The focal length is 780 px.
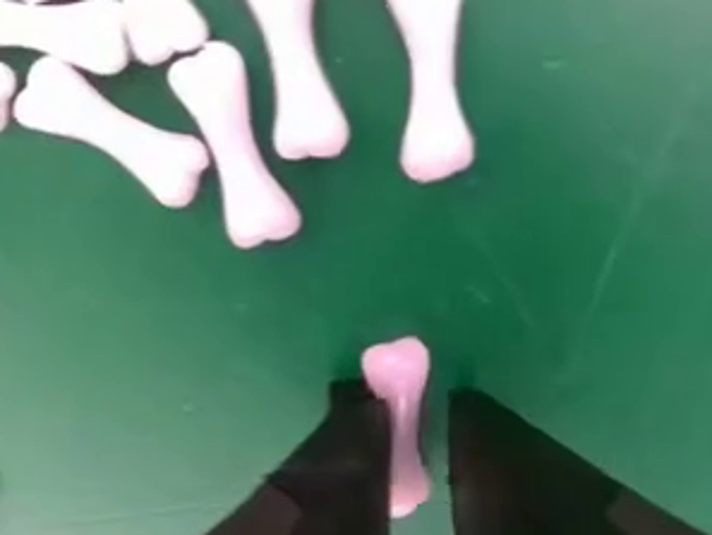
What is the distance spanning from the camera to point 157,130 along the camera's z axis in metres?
0.10

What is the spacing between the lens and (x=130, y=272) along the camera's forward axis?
0.354 feet

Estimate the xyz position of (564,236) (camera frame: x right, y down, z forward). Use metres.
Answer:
(0.028, -0.004, 0.104)

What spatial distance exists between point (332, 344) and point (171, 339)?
2.3 centimetres

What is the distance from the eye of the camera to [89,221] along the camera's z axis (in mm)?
106

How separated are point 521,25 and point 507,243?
0.091 ft

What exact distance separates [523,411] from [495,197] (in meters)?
0.03

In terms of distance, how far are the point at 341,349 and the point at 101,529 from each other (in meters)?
0.05

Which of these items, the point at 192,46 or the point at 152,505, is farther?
the point at 152,505

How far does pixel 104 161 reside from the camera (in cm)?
10.3

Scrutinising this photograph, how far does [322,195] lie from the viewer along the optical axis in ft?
0.34

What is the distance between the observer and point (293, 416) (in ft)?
0.37

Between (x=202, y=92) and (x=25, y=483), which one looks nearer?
(x=202, y=92)

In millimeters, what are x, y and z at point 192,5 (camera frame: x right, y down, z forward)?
(-20, -32, 96)

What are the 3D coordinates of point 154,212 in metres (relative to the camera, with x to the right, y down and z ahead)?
(-0.027, -0.007, 0.105)

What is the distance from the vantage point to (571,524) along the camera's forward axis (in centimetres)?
6.7

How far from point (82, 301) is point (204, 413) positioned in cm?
2.4

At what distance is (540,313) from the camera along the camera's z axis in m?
0.11

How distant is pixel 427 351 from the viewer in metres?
0.11

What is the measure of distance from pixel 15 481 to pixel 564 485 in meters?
0.09
